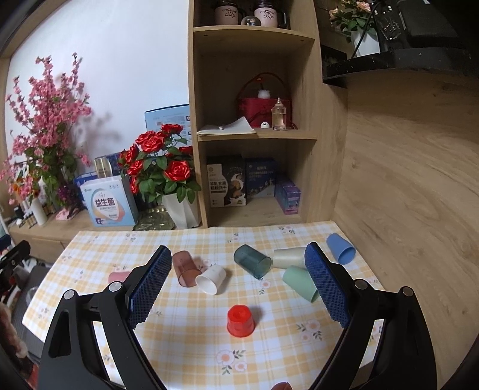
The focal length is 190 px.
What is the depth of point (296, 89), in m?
0.667
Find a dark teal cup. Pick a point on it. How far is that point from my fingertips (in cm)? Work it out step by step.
Where the fingertips would meet: at (238, 250), depth ≈ 12.9 cm
Dark teal cup: at (252, 260), depth ≈ 47.6 cm
Ahead = object depth - fingertip depth = 47.6 - 12.9 = 34.7 cm
Right of the fingertips ≈ 4.2 cm
Down from the fingertips ≈ 12.6 cm
Distance = √(ahead² + right² + down²) = √(34.7² + 4.2² + 12.6²) = 37.2 cm
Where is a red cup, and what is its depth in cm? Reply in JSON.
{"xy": [240, 320], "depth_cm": 31.0}
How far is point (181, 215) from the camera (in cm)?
69.8
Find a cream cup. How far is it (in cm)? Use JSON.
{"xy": [289, 257], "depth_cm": 48.5}
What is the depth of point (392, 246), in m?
0.373
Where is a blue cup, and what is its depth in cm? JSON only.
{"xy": [340, 248], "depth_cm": 48.9}
